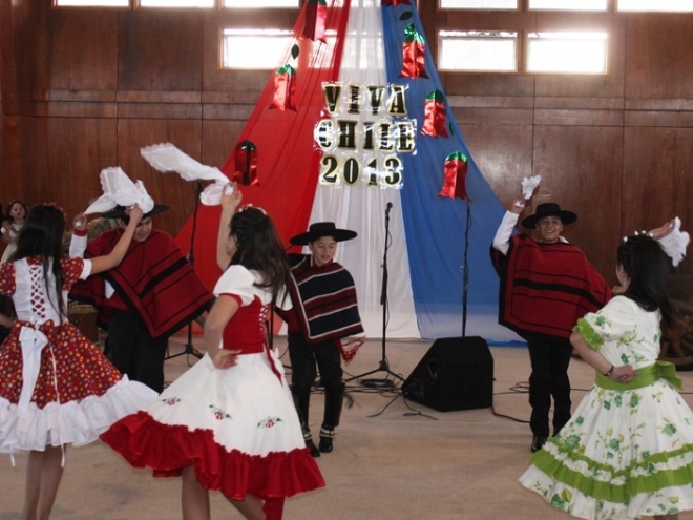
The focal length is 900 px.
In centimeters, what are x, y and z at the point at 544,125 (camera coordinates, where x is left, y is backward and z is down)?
(-233, -1062, -158)

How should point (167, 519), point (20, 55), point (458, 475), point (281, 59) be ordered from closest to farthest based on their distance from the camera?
point (167, 519) < point (458, 475) < point (281, 59) < point (20, 55)

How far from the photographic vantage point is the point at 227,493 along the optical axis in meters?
3.10

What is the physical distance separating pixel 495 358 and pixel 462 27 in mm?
4209

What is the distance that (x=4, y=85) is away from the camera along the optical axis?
1063cm

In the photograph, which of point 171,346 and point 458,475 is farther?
point 171,346

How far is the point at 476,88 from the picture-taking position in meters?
10.6

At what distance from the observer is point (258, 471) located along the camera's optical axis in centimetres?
320

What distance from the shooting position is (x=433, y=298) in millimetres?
9097

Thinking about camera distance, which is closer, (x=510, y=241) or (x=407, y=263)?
(x=510, y=241)

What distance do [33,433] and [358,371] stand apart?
4.36m

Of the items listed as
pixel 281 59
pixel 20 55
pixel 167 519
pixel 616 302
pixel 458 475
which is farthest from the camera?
pixel 20 55

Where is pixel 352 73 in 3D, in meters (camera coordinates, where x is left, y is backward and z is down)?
(-0.06, -9.08, -1.88)

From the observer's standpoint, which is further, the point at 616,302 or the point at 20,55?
the point at 20,55

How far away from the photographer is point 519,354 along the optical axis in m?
8.68

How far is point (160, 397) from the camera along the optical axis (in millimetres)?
3311

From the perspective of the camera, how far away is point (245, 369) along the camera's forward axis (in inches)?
128

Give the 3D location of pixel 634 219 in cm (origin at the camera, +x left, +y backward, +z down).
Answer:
(-339, -1061, -48)

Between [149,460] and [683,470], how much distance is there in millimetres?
1916

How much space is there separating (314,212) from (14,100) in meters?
4.17

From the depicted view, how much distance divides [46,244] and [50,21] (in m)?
7.98

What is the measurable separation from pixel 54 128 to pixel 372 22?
14.3 ft

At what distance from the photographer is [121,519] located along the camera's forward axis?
13.6ft
